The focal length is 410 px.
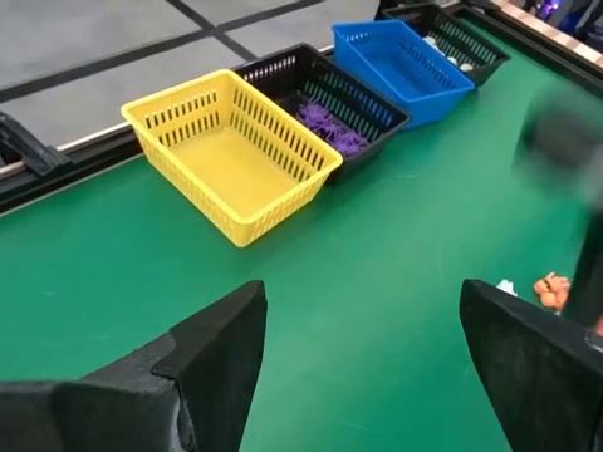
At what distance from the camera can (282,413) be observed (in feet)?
0.854

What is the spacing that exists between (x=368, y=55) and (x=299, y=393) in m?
0.414

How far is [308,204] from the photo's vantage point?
1.224 feet

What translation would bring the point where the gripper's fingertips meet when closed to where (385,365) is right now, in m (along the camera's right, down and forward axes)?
(0.044, 0.082, 0.184)

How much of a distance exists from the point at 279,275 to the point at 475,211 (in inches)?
8.76

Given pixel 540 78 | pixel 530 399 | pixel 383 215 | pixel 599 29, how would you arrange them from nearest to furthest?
pixel 530 399 < pixel 383 215 < pixel 540 78 < pixel 599 29

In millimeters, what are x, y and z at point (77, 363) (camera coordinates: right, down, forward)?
(-138, 85, 258)

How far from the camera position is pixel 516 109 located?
55.6 cm

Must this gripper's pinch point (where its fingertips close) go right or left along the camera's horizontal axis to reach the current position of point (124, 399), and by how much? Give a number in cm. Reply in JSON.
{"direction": "left", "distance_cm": 3.7}

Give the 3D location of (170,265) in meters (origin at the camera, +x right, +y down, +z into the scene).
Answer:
(-0.098, 0.030, 0.310)

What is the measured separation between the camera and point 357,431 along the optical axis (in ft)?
0.858

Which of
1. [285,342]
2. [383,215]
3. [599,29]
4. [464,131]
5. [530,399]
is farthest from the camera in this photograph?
[599,29]

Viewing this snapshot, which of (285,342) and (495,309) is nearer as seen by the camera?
(495,309)

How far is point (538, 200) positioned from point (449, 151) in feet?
0.373

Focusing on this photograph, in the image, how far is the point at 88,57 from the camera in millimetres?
1666

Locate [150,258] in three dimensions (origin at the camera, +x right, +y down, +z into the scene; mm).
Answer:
(-113, 24, 311)

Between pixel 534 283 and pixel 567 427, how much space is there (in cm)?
34.8

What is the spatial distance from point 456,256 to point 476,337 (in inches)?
11.52

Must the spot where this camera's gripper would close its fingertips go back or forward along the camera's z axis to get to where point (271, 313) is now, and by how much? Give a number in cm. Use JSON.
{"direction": "forward", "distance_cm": 19.3}

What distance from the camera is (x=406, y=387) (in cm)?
28.5

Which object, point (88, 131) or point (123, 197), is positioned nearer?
point (123, 197)

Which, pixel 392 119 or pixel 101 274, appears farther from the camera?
pixel 392 119

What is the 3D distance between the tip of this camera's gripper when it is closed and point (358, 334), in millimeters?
206

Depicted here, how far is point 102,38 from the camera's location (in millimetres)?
1758

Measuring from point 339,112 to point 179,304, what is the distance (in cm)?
25.9

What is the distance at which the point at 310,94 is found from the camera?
44.7 cm

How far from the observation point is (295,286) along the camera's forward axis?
319 mm
